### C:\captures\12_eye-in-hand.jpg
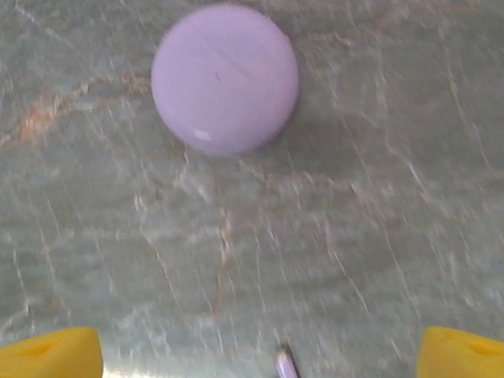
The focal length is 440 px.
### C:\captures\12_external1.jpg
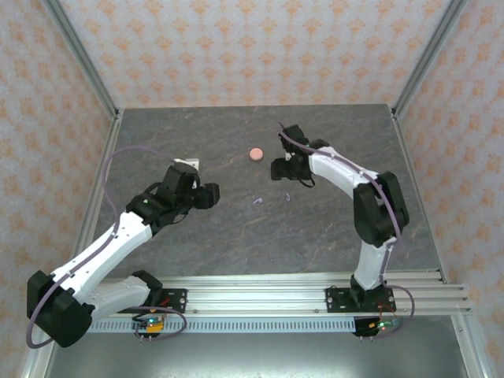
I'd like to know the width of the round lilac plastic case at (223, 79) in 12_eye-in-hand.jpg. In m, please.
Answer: 0.048 m.
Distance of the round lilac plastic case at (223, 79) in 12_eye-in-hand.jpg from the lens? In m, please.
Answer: 0.139 m.
